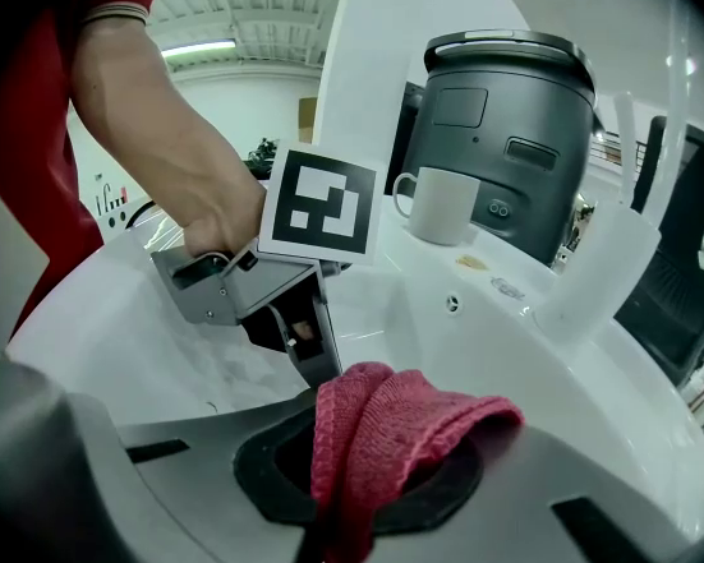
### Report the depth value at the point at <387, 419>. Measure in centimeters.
6.0

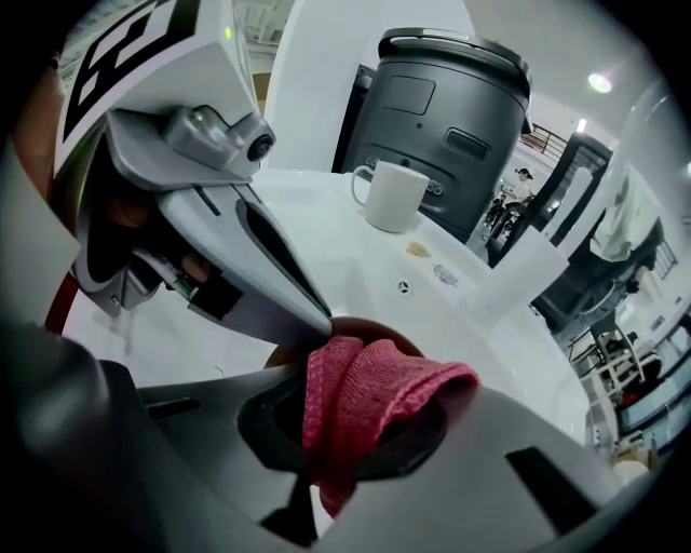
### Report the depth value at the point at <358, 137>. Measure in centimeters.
49.4

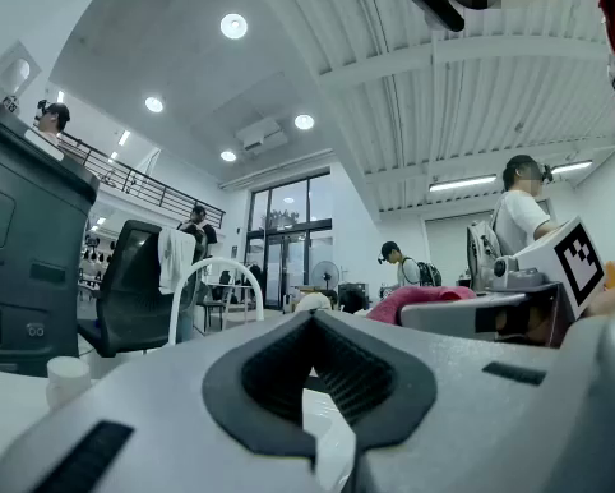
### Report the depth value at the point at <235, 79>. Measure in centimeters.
312.3

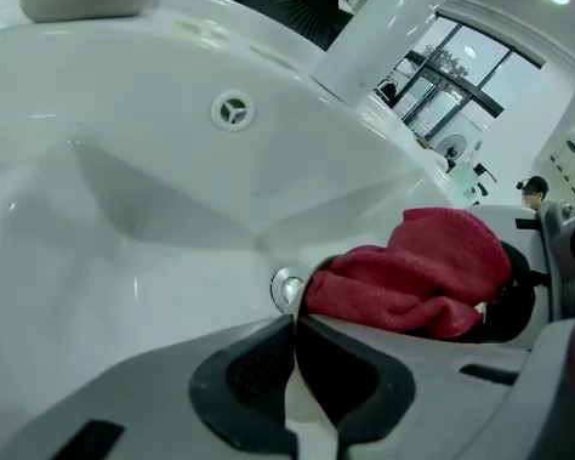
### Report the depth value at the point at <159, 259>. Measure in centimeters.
13.4

